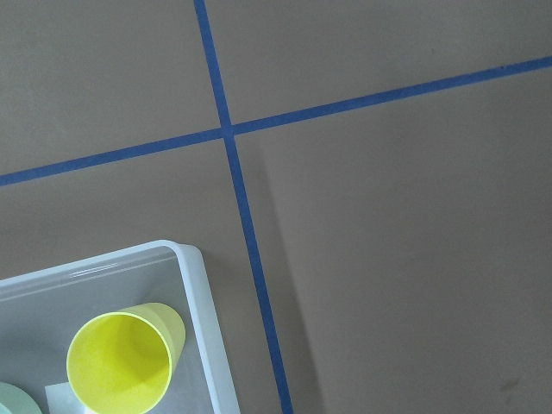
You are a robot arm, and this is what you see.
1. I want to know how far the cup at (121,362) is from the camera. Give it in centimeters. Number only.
33.4
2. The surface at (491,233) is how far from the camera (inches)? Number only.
14.6
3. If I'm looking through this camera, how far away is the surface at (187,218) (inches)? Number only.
14.7
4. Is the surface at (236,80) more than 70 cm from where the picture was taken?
No
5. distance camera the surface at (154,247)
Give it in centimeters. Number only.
27.4
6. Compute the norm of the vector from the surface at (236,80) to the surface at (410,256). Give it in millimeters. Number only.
230
